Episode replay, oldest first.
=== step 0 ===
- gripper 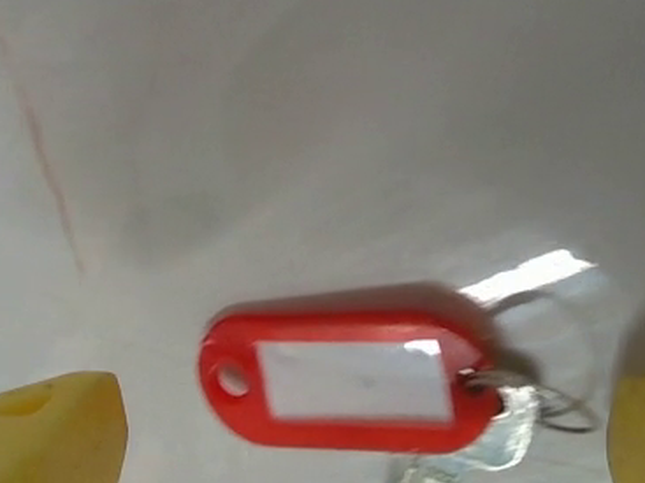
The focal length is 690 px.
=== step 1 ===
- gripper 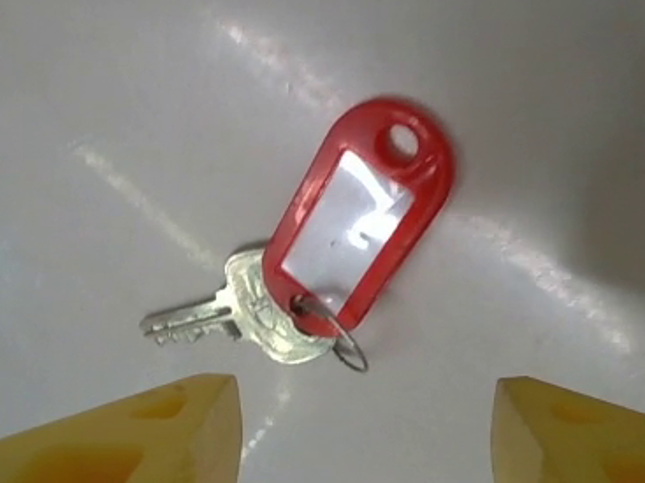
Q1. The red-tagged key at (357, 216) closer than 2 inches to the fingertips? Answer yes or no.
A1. yes

